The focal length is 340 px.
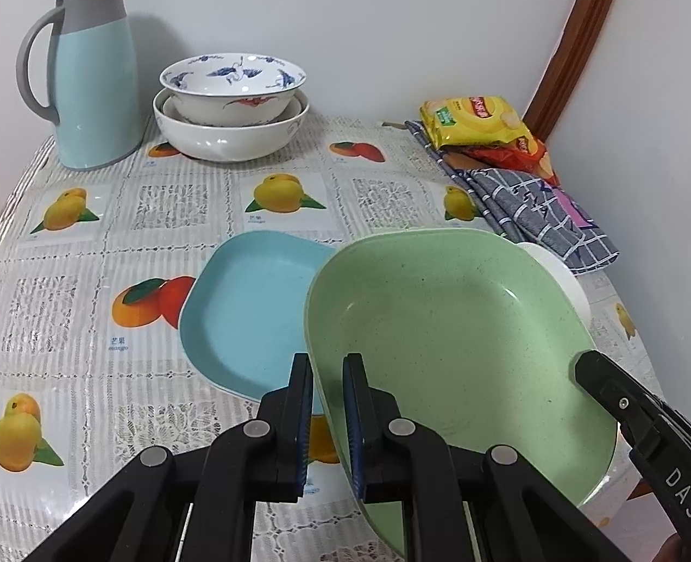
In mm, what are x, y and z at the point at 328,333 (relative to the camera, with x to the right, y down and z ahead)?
(-7, 22, 140)

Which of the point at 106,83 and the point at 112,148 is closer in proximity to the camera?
the point at 106,83

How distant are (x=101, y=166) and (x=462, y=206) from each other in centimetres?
47.9

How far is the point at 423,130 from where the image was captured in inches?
20.88

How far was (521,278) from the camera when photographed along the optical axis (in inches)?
6.67

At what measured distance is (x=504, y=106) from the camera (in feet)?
1.561

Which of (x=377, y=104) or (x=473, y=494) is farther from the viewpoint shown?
(x=377, y=104)

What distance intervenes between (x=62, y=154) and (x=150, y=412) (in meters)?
0.347

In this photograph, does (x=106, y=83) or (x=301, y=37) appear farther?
(x=301, y=37)

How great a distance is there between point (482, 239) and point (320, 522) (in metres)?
0.200

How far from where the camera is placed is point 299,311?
260 mm

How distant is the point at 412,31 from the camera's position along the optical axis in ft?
1.454

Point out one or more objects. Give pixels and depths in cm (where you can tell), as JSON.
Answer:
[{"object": "light blue plate", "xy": [245, 314], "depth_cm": 24.7}, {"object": "folded checked cloth", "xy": [538, 206]}, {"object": "speckled green plate", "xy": [451, 336], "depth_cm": 16.2}, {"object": "light blue jug", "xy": [87, 75], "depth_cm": 22.6}]

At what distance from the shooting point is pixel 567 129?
0.592m

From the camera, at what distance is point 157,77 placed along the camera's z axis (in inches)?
14.52

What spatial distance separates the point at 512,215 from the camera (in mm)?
394

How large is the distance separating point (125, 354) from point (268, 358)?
111 mm

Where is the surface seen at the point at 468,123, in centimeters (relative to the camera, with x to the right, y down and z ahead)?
(20.4, -25.5, 47.6)
